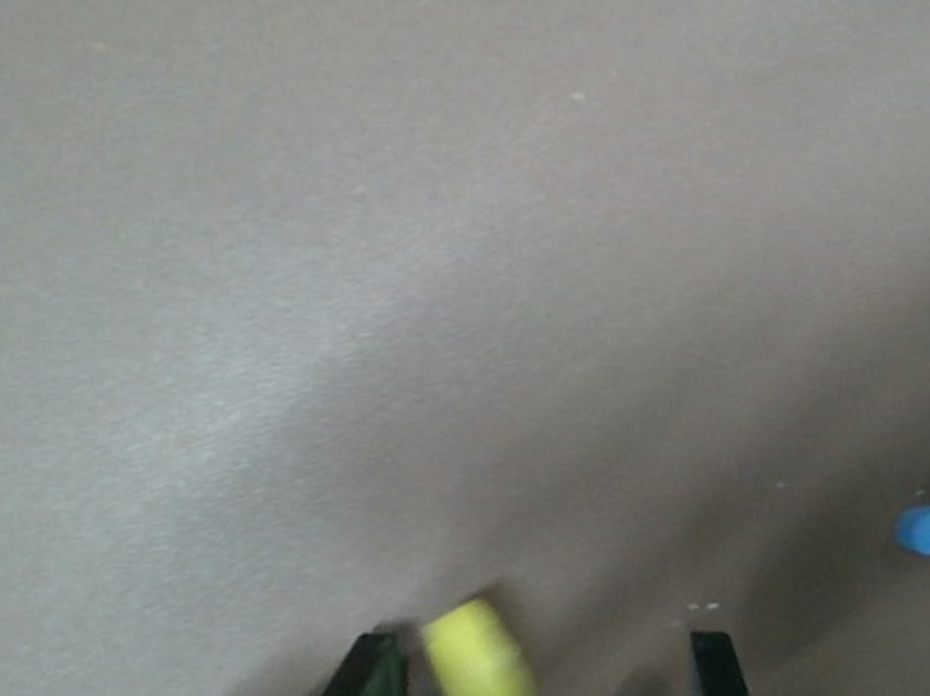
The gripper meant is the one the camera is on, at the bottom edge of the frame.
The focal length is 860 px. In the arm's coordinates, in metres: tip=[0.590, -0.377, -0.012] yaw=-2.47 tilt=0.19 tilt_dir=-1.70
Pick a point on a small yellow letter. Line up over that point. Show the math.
Small yellow letter: at (476, 668)
Where the gripper would land: (542, 675)
Offset right in the picture ≈ -0.013 m
Offset up in the picture ≈ 0.006 m
Picture right, in the arm's axes = (cos(yaw), sin(yaw)) = (cos(-2.47), sin(-2.47)) = (-0.783, -0.622)
Picture up, in the arm's axes = (-sin(yaw), cos(yaw)) = (0.622, -0.783)
Move = offset right * picture right + offset up * picture up = -0.013 * (-0.783, -0.622) + 0.006 * (0.622, -0.783) = (0.014, 0.003) m
Goal = tip + move = (0.590, -0.377) + (0.014, 0.003) = (0.604, -0.374) m
Length of the move = sqrt(0.014^2 + 0.003^2) = 0.014 m
Lined up before the move (within 0.02 m)? 0.014 < 0.02, so yes
